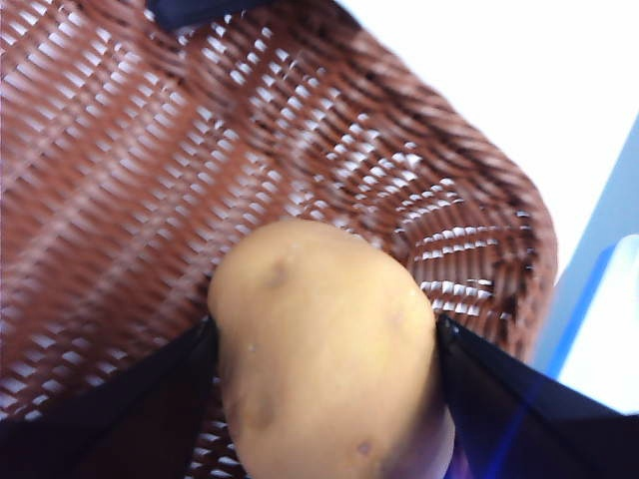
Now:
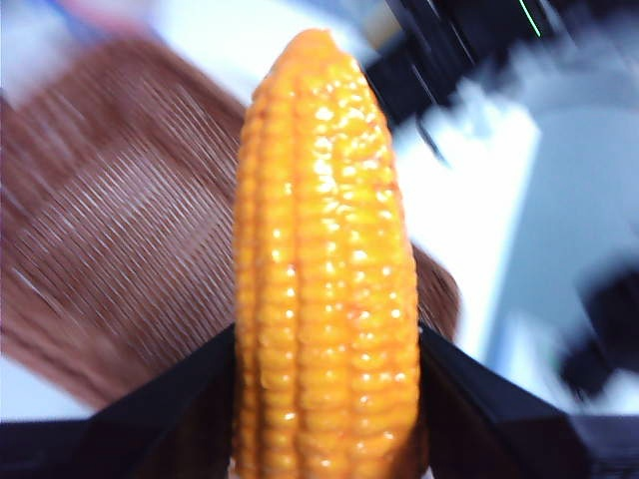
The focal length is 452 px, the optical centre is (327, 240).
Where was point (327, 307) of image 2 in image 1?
out of view
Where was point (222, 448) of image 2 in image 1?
moved
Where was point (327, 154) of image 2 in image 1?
out of view
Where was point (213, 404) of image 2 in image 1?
moved
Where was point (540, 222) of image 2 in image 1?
out of view
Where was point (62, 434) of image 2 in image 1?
on the gripper
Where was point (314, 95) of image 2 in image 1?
out of view
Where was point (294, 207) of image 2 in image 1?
out of view
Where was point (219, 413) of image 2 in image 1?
moved
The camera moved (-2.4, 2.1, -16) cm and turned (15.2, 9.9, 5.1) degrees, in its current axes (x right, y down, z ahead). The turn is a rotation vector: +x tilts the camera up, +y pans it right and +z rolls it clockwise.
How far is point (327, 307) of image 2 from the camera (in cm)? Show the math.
Match in image 1: out of view, so can't triangulate
Depth ≈ 11.2 cm
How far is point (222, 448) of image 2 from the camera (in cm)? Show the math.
Match in image 1: it moved, so can't triangulate
Depth ≈ 12.8 cm
